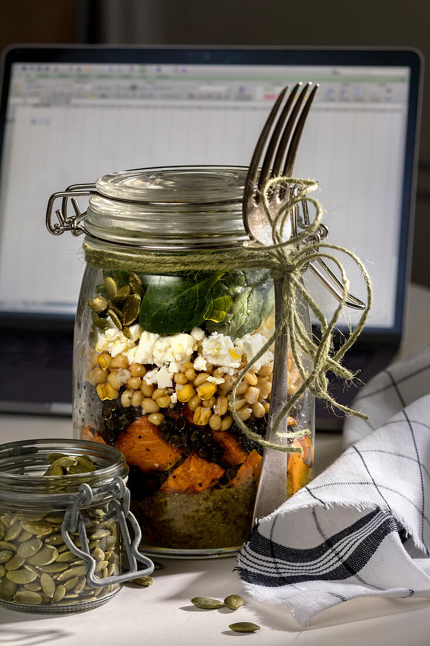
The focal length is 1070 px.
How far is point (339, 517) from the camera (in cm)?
47.1
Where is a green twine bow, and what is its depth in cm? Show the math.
Position in the image: (293, 283)
Edge pixels: (87, 239), (366, 415)
Span in the image = √((366 - 87)² + (415 - 239)²) = 330 px
Actual span ≈ 14.1 cm
Depth = focal length × actual span / span in the image = 1070 × 14.1 / 330 = 45.7 cm
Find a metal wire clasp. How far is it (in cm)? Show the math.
Position in the image: (114, 515)
Edge pixels: (88, 485), (123, 582)
Span in the image = √((123 - 88)² + (582 - 485)²) = 103 px
Actual span ≈ 4.1 cm
Depth = focal length × actual span / span in the image = 1070 × 4.1 / 103 = 42.6 cm
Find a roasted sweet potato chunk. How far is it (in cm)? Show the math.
Position in the image: (146, 447)
Edge pixels: (123, 431), (173, 464)
Span in the image = √((173 - 123)² + (464 - 431)²) = 60 px
Actual span ≈ 2.7 cm
Depth = focal length × actual span / span in the image = 1070 × 2.7 / 60 = 48.1 cm
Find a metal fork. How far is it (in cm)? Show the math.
Position in the image: (265, 235)
Edge pixels: (268, 512), (284, 90)
Span in the image = √((284 - 268)² + (512 - 90)²) = 422 px
Actual span ≈ 18.2 cm
Depth = focal length × actual span / span in the image = 1070 × 18.2 / 422 = 46.1 cm
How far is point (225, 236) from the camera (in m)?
0.46
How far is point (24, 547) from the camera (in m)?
0.42
